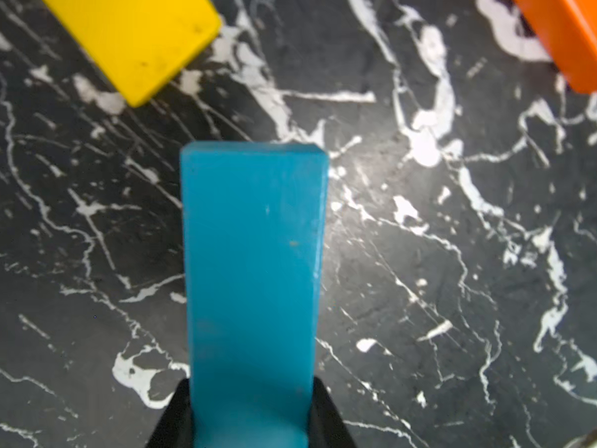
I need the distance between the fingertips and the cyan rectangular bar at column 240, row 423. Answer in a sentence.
The cyan rectangular bar at column 240, row 423 lies roughly 2.0 cm from the fingertips.
